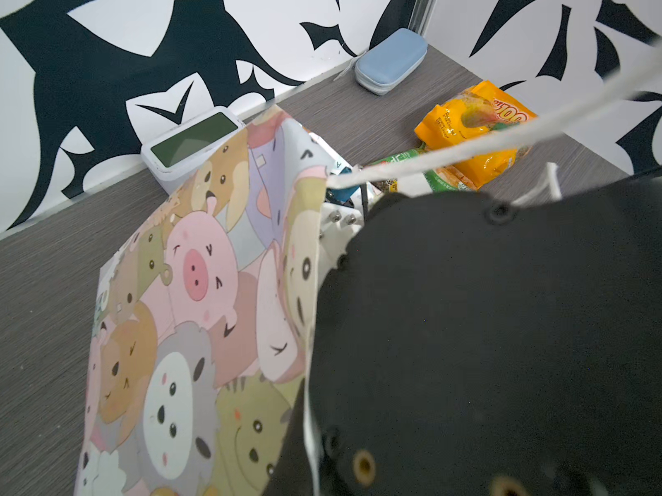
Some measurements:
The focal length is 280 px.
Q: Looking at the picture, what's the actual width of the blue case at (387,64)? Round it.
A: Approx. 8 cm.
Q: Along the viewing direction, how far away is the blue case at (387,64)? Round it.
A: Approx. 51 cm.
